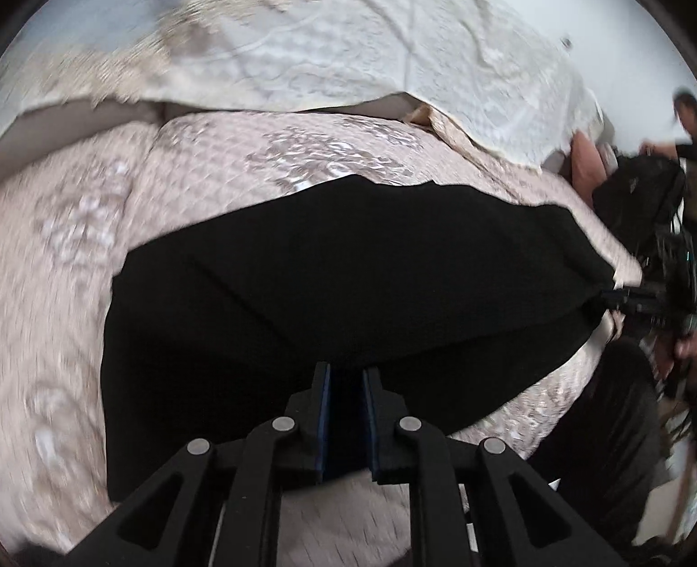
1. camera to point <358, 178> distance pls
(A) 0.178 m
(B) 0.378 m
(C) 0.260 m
(C)
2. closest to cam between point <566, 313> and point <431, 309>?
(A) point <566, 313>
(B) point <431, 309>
(B)
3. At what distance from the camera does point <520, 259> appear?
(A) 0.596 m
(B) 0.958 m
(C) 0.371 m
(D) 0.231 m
(D)
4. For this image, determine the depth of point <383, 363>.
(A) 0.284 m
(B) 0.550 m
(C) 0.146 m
(C)
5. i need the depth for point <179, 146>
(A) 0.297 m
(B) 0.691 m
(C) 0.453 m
(A)
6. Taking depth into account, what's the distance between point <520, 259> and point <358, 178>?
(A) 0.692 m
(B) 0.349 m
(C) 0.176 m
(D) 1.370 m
(C)
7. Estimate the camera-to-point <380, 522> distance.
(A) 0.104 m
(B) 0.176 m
(A)
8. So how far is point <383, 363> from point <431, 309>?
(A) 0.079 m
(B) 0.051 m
(B)
